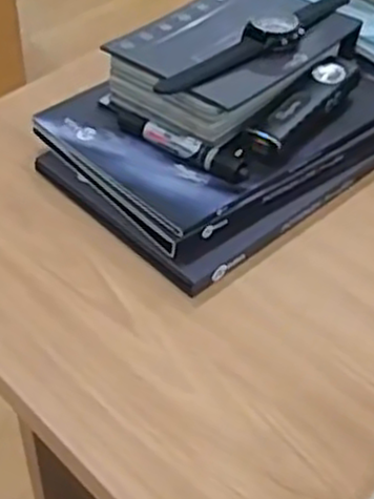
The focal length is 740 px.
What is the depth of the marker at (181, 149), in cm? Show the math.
Opposite edges: (121, 129), (247, 163)
Physical span across the view ≈ 11.3 cm
Apparent span = √((247 - 121)² + (163 - 129)²) = 131 px
Distance from the camera = focal length · physical span / apparent span = 740 · 11.3 / 131 = 63.8 cm
